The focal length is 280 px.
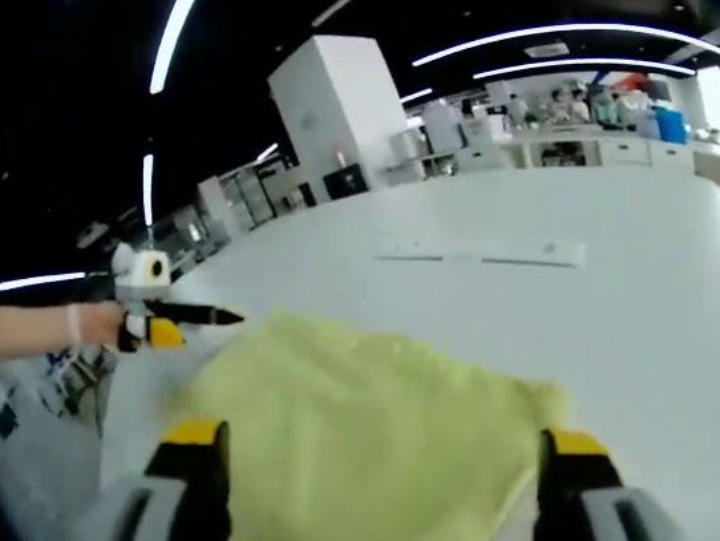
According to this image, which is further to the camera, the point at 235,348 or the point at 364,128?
the point at 364,128

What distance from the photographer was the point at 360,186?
2750mm

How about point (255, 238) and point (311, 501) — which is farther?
point (255, 238)

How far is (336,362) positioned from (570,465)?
0.212m

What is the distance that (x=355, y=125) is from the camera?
2614 mm

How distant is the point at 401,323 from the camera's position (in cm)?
26.7

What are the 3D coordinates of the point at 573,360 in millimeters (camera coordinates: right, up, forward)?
(147, -59, 144)

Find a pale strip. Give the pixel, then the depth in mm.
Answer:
[478,253], 337 mm

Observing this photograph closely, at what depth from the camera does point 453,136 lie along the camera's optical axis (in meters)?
2.094

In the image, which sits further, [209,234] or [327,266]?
[209,234]

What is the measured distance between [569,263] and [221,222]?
254.04 inches

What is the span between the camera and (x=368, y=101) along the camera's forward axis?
8.896 ft

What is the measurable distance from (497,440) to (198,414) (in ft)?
0.950

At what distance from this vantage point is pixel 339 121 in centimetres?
261.9

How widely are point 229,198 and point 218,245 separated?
43.13 inches

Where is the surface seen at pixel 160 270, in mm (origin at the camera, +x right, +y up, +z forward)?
(-271, 8, 309)

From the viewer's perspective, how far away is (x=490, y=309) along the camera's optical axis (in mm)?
234

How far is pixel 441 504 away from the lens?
0.327 feet
